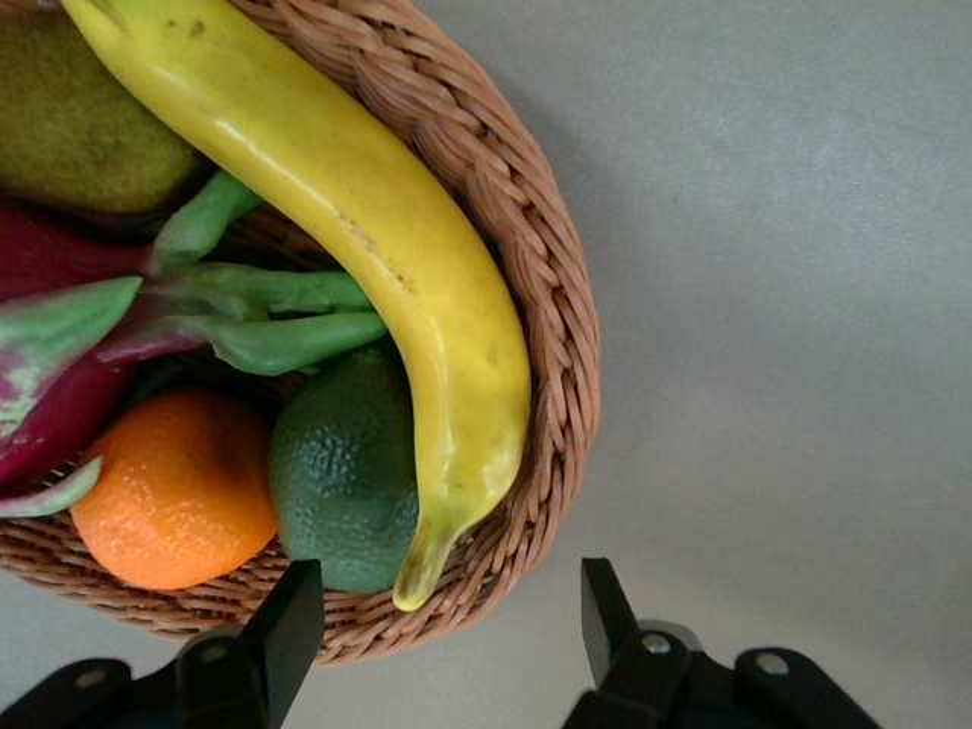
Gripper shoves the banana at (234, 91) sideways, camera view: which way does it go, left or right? Left.
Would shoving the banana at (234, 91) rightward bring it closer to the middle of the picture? Yes.
